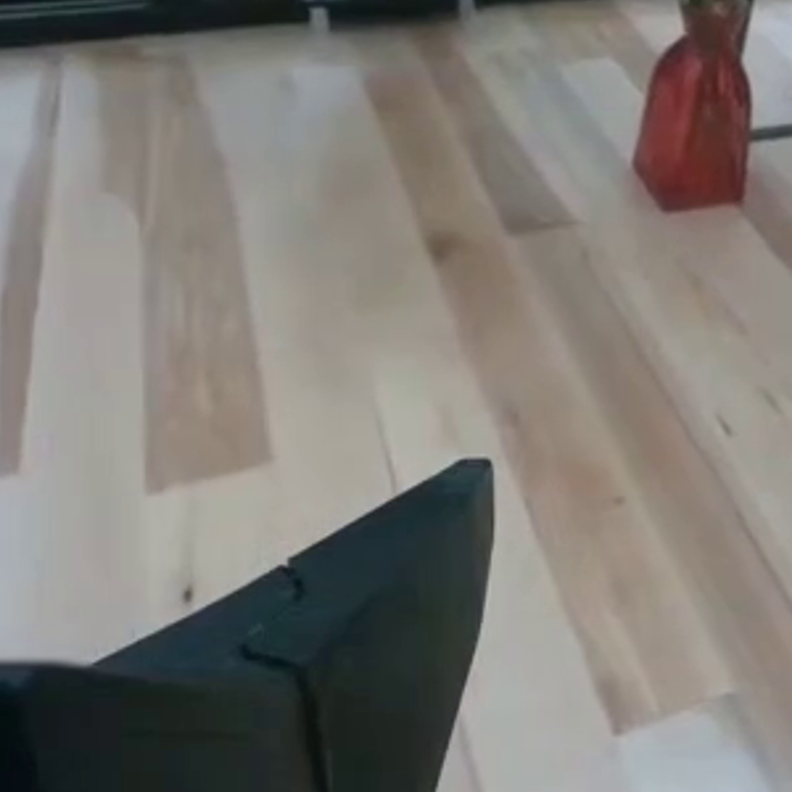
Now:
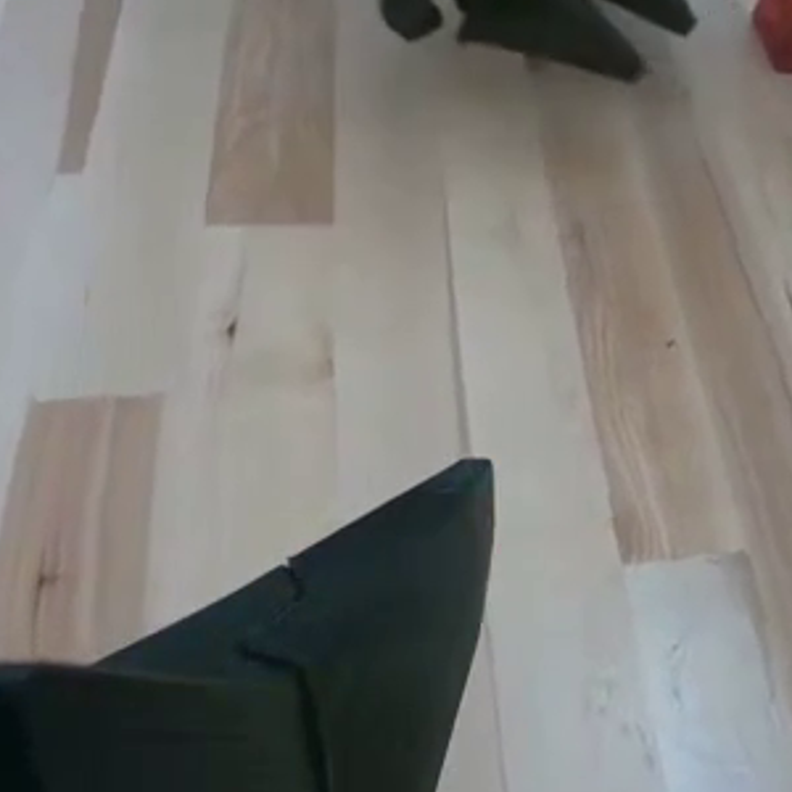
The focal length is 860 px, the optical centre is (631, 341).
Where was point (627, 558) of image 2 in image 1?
[617, 728]
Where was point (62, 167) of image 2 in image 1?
out of view
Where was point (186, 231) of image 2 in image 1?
[130, 505]
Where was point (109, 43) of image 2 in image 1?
[31, 337]
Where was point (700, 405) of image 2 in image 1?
[660, 553]
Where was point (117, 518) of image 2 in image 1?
out of view
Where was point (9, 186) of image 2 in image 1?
out of view
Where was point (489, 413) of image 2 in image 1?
hidden
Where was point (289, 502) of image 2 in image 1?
hidden
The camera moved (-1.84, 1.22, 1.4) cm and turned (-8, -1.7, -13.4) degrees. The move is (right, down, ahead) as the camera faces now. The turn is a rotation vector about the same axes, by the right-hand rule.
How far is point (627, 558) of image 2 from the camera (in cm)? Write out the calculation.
In image 1: (617, 728)
Lens distortion: small
Corrected for the turn = (617, 728) rotated by (8, 1.7, 13.4) degrees = (571, 582)
Disparity in x = 571 − 627 = -56 px
Pixels from centre = 571 − 631 = -60 px
Depth = (focal length × move right − pixels from centre × move ahead) / disparity = (860 × (-1.84) − (-60) × 1.4) / (-56) = (-1582.4 − (-84)) / (-56) = -1498.4 / (-56) = 26.8 cm
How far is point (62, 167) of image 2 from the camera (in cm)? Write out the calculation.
In image 1: out of view, so can't triangulate
Estimated depth ≈ 31.7 cm
